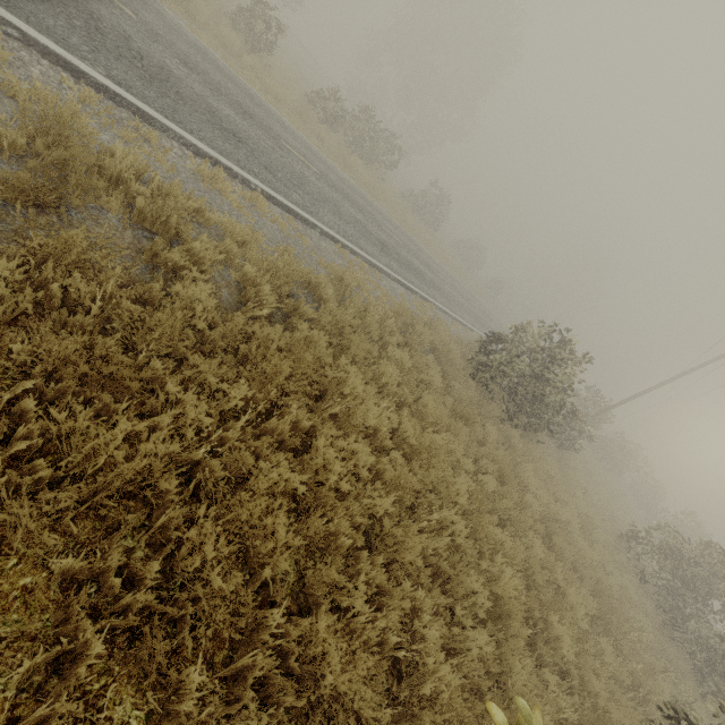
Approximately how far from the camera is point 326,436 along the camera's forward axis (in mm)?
4840

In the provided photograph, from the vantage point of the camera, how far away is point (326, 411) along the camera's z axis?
200 inches

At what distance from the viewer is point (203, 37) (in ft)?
38.5

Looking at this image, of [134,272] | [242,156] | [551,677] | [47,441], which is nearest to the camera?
[47,441]

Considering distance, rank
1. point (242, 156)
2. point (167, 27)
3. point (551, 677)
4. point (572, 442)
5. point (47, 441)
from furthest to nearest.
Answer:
point (572, 442)
point (167, 27)
point (242, 156)
point (551, 677)
point (47, 441)

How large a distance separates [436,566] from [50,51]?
8.77 metres

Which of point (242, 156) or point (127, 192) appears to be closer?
point (127, 192)

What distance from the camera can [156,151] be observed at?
5.71 m

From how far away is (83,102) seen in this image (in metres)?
4.98

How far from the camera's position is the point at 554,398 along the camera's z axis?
12281mm

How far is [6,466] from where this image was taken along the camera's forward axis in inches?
94.0

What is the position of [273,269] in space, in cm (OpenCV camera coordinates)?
(-140, -147, 571)

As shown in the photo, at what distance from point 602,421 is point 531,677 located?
2389 cm

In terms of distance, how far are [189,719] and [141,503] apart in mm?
1431

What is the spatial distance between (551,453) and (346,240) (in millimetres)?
12429

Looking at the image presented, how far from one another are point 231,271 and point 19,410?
328cm

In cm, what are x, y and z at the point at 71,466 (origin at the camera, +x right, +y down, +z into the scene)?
(-203, 73, 254)

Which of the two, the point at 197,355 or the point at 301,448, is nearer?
the point at 197,355

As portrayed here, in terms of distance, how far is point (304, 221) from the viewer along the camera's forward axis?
889 centimetres

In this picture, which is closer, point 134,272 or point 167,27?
point 134,272

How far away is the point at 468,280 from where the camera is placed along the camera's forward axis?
34.0 meters

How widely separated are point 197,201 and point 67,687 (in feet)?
17.2
